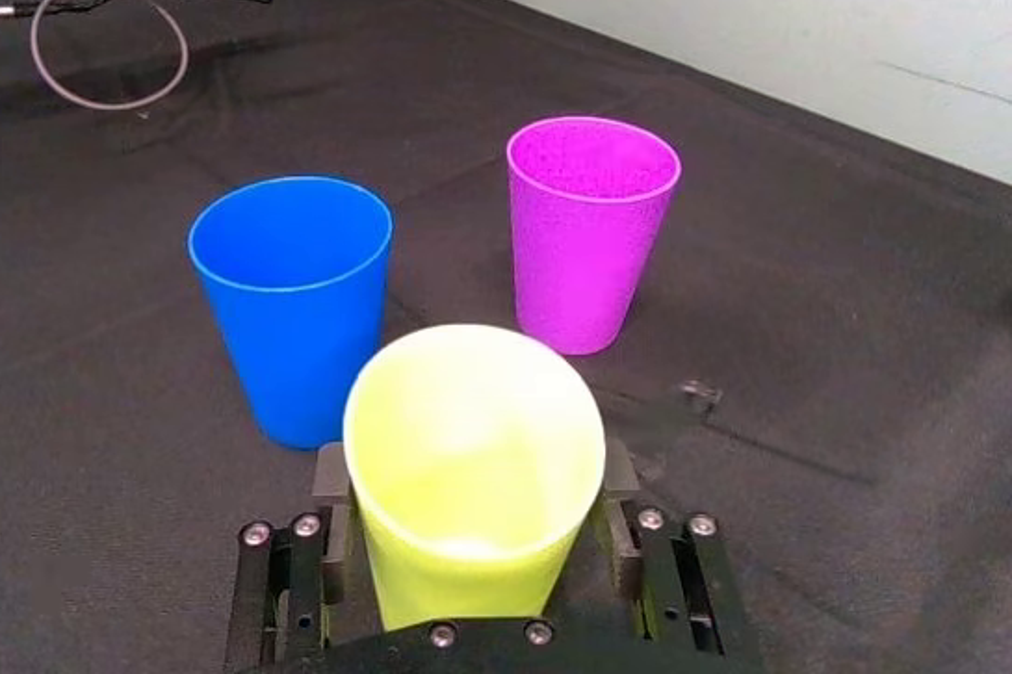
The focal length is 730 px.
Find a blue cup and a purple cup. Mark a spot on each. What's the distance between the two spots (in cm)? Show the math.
Blue cup: at (288, 251), depth ≈ 26.9 cm
Purple cup: at (593, 181), depth ≈ 31.2 cm
Offset in the image plane ≈ 12.5 cm
Depth offset = 31.2 - 26.9 = 4.3 cm
Total distance = √(offset in the image plane² + depth offset²) = √(12.5² + 4.3²) = 13.2 cm
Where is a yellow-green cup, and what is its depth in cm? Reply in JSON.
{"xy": [474, 427], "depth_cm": 18.4}
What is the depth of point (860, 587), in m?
0.221
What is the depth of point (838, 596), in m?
0.219
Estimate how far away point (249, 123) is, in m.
0.470
